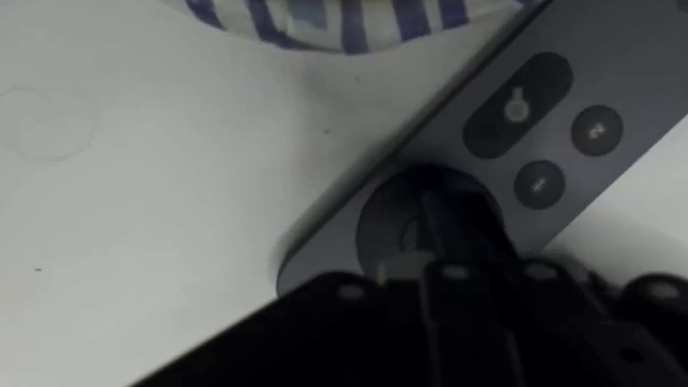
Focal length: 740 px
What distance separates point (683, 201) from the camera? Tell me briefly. From the lens, point (683, 201) is about 8.0 inches away.
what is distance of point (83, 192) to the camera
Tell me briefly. The camera is separated from point (83, 192) by 7.7 inches.
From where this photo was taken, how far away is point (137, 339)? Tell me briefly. The range from the camera to point (137, 339) is 8.2 inches.
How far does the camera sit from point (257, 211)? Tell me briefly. From the viewpoint of this photo, point (257, 211) is 7.8 inches away.
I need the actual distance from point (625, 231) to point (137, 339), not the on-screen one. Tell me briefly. The straight-line distance between point (625, 231) and point (137, 339) is 5.4 inches.
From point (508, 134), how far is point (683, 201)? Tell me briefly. The real-world distance between point (508, 134) and point (683, 201) is approximately 2.1 inches.
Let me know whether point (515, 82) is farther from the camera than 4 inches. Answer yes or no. yes
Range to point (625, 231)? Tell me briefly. The estimated depth of point (625, 231) from the camera is 8.1 inches.
